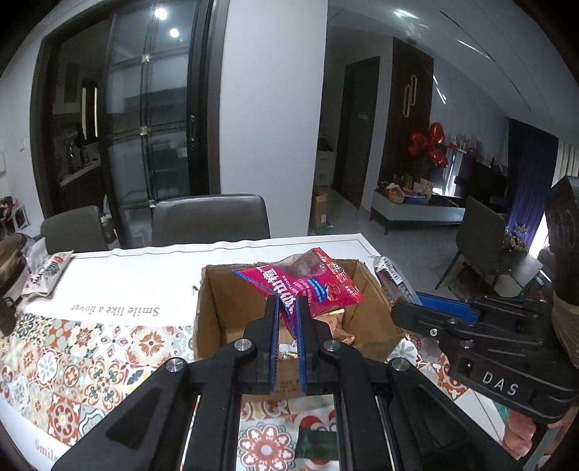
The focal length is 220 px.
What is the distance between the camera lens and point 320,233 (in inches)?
65.54

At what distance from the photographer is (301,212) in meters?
1.509

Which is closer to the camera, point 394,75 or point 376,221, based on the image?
point 394,75

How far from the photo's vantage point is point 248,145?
1.186 m

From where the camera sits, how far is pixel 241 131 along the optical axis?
1.129 meters

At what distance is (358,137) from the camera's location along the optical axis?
2.710 m

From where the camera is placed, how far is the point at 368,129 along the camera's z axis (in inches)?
94.40

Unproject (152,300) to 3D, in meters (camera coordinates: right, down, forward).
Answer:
(-0.295, 0.118, 0.415)

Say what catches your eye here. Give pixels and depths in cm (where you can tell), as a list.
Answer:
- red snack packet [308,284]: 13.2 cm
- bag [46,269]
- open cardboard box [213,326]
- tiled-pattern tablecloth [72,362]

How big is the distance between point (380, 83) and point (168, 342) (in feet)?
9.597

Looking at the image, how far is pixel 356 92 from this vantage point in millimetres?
2490

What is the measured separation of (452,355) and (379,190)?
2.550 metres

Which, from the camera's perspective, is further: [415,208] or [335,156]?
[335,156]

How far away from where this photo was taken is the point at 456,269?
1734mm

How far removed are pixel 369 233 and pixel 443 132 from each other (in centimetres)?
167.9

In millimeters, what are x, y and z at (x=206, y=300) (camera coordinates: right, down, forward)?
(-106, 71, 273)

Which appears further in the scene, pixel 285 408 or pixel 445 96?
pixel 445 96

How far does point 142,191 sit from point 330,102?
3210mm
